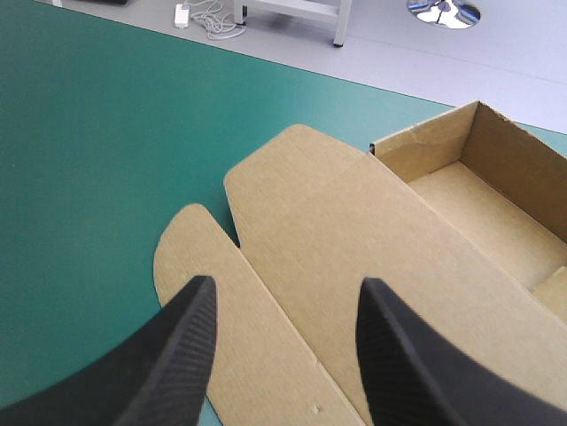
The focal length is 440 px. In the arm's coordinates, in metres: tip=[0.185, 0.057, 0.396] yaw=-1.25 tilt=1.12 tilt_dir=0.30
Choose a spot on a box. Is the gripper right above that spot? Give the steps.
Box: pixel (330, 215)
Where the gripper would land: below the picture
Error right in the picture ≈ 0.061 m
Error up in the picture ≈ 0.260 m
Picture right, in the arm's axes = (cos(yaw), sin(yaw)) = (cos(-1.25), sin(-1.25)) = (0.315, -0.949)
Picture up, in the arm's axes = (-sin(yaw), cos(yaw)) = (0.949, 0.315)
Move = error right * picture right + error up * picture up = 0.061 * (0.315, -0.949) + 0.260 * (0.949, 0.315) = (0.266, 0.024) m
New position = tip + move = (0.185, 0.057) + (0.266, 0.024) = (0.451, 0.081) m
Distance to move = sqrt(0.266^2 + 0.024^2) = 0.267 m
Lined up (within 0.02 m)? 0.267 >= 0.02, so no
